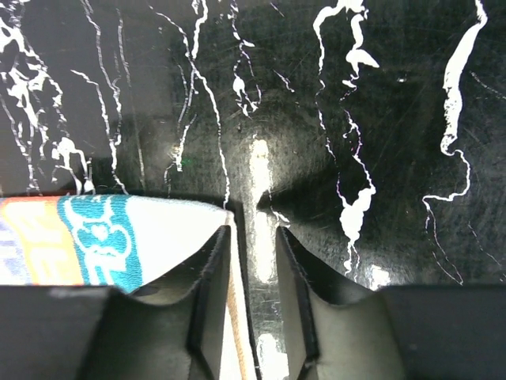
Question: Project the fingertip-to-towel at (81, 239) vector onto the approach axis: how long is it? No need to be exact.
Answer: 0.03 meters forward.

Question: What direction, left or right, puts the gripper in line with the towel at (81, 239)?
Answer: It's left for the towel at (81, 239).

